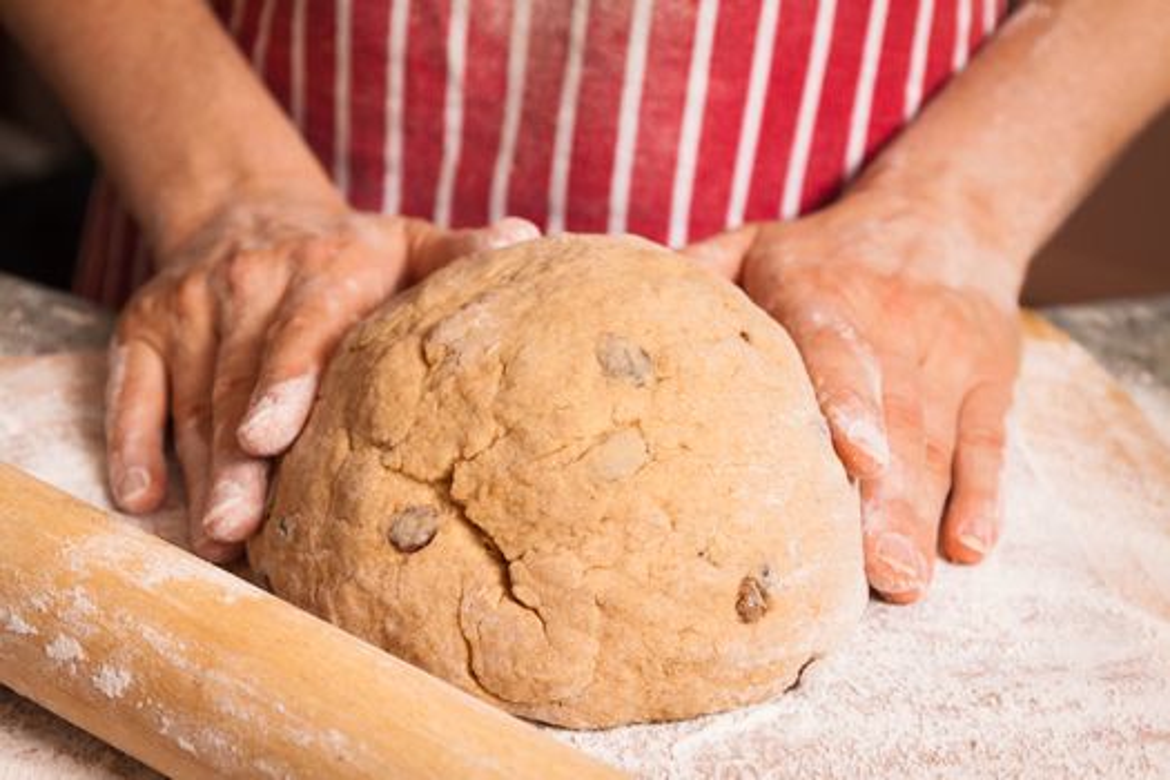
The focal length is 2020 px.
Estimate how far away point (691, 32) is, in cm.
88.0
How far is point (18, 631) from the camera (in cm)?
68.3
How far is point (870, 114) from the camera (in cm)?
93.4
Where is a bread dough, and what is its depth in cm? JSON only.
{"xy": [571, 491], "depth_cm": 69.7}
